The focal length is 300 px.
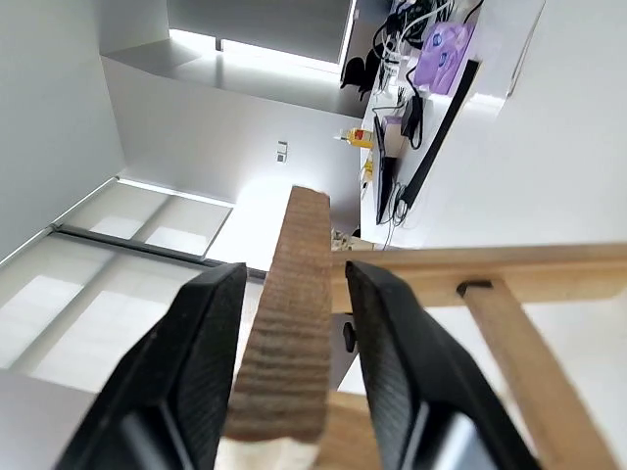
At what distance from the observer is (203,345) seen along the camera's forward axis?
0.211 ft

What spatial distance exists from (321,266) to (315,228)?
2.9 centimetres

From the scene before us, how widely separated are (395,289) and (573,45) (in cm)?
38.6

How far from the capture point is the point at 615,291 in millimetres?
172

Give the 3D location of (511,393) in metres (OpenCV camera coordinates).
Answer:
(0.082, 0.055, 0.117)

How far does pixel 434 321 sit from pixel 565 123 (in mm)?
333

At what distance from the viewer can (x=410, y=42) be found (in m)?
0.706

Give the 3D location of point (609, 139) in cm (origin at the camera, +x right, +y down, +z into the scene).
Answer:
(23.9, -8.8, 23.0)

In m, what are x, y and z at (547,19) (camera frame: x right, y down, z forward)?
(0.279, -0.268, 0.335)

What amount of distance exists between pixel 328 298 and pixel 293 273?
18 millimetres

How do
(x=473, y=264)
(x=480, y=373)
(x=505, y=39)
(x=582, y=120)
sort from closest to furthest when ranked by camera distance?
1. (x=480, y=373)
2. (x=473, y=264)
3. (x=582, y=120)
4. (x=505, y=39)

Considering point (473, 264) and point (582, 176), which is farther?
point (582, 176)

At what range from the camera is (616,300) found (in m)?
0.199

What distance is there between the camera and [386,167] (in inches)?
34.44

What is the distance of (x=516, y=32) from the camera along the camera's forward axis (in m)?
0.392

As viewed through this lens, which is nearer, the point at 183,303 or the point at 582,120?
the point at 183,303

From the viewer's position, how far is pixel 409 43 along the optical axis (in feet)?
2.334

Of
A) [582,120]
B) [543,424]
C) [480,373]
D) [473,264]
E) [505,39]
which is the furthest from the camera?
[505,39]

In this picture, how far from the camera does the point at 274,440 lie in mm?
72

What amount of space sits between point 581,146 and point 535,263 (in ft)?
0.620

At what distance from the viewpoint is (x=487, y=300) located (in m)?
0.149

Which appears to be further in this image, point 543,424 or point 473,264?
point 473,264
